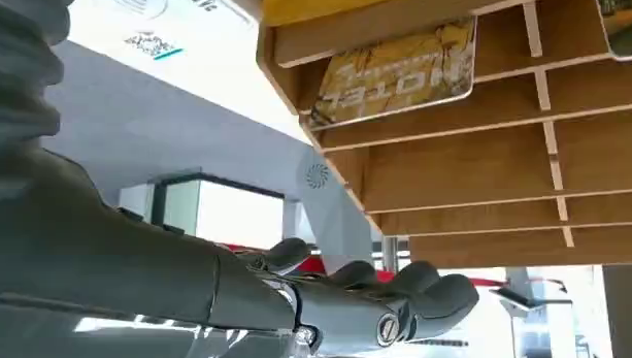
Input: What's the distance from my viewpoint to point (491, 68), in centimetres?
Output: 15.2
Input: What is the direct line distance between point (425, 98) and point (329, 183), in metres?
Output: 1.389
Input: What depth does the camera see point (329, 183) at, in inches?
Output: 59.5
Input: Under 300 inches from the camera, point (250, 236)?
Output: Yes
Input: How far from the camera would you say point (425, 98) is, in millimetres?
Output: 123
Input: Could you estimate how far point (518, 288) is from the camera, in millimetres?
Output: 3139
